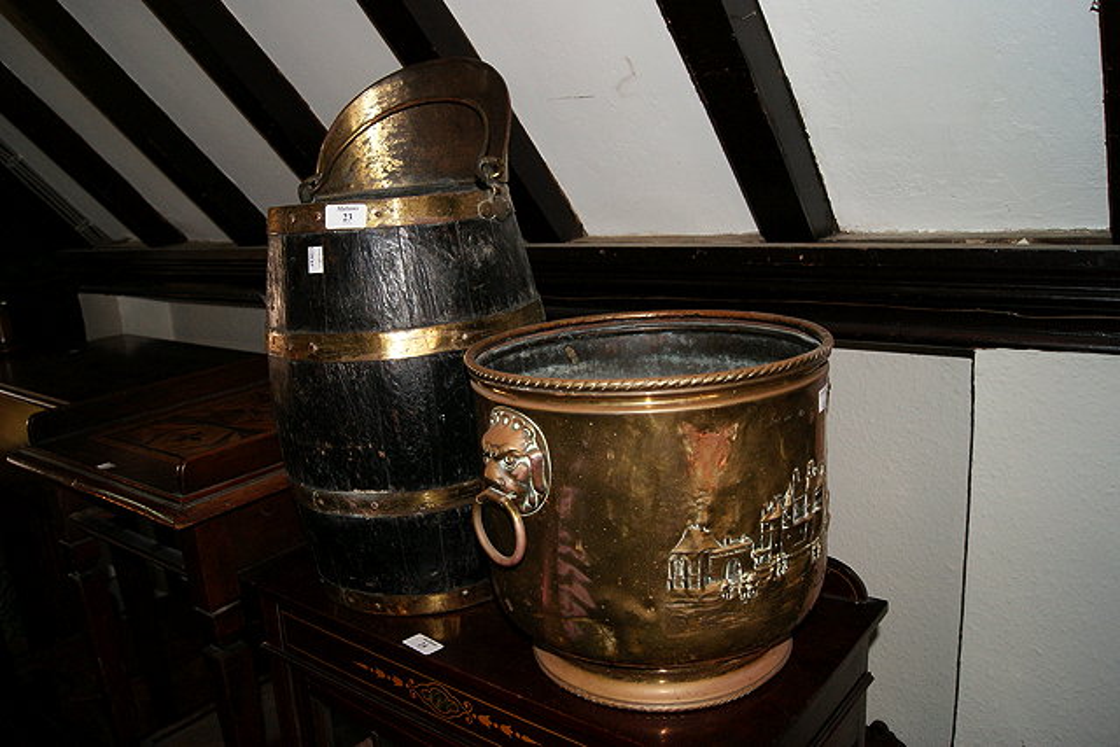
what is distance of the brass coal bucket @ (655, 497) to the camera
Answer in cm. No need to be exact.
106
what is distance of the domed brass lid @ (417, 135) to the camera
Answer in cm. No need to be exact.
148
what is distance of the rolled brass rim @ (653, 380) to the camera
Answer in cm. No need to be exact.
103
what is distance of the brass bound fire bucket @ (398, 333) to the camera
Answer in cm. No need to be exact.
128
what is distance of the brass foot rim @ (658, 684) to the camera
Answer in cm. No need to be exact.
115
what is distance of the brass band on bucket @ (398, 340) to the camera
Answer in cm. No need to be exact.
128
